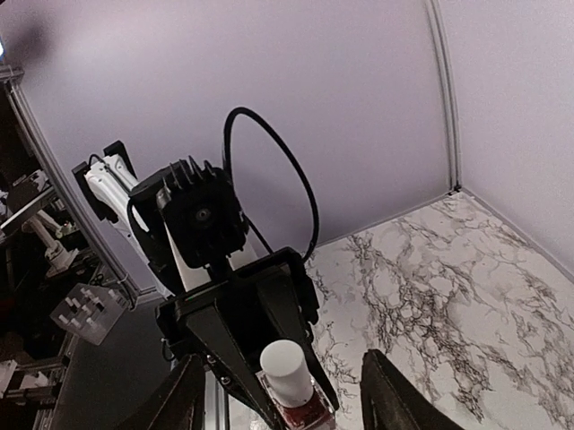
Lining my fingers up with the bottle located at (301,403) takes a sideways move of 0.008 meters right.
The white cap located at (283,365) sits 0.002 meters from the gripper's fingertips.
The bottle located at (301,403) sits 0.107 meters from the camera.
